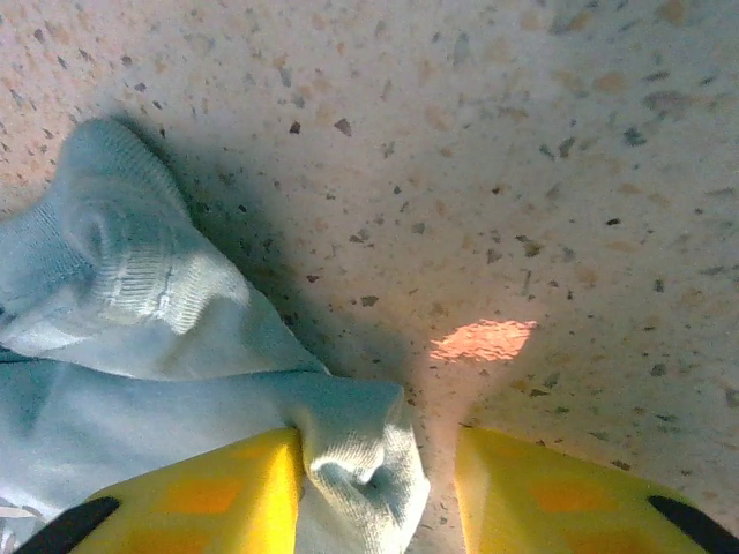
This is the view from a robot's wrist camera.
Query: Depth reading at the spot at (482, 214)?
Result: 6.4 centimeters
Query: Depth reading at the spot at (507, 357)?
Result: 7.6 centimeters
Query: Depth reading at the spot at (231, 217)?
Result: 8.6 centimeters
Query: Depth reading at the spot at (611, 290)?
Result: 6.2 centimeters
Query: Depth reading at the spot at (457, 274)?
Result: 7.1 centimeters
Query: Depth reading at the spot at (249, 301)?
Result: 8.3 centimeters
